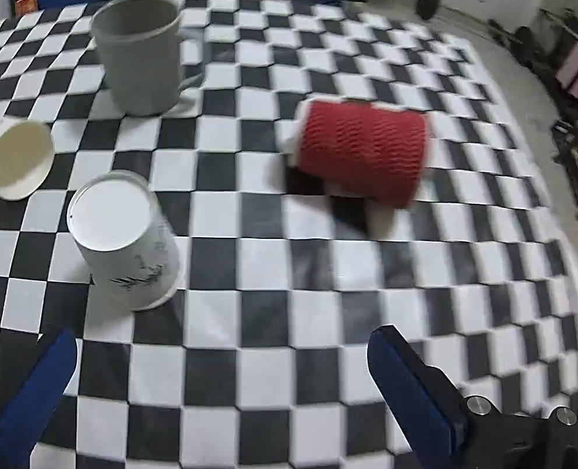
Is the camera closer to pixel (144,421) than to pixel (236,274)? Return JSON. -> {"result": true}
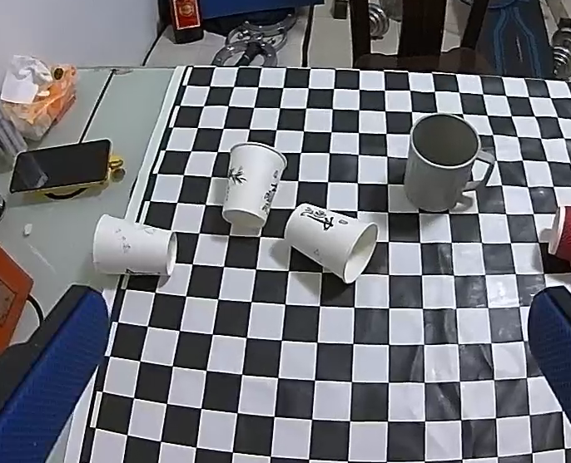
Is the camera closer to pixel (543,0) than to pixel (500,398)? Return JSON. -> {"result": false}
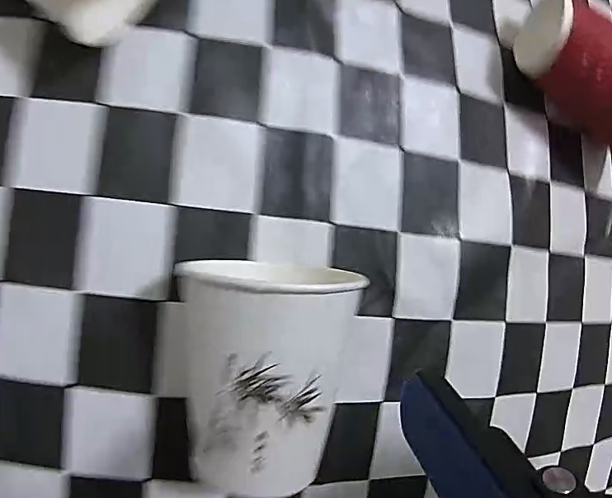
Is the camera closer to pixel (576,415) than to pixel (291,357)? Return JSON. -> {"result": false}
